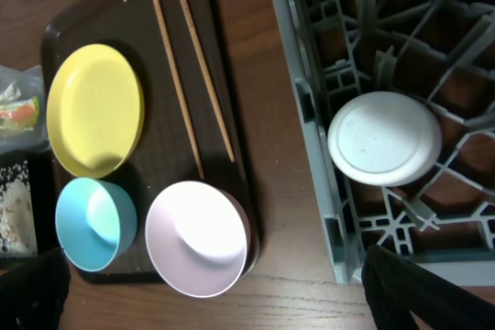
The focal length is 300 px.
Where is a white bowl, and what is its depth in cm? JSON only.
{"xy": [197, 224], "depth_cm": 34.6}
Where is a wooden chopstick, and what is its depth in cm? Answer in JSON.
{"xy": [217, 108], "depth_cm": 33.4}
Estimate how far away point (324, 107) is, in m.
0.256
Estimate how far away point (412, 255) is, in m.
0.250
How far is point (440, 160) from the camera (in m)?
0.242
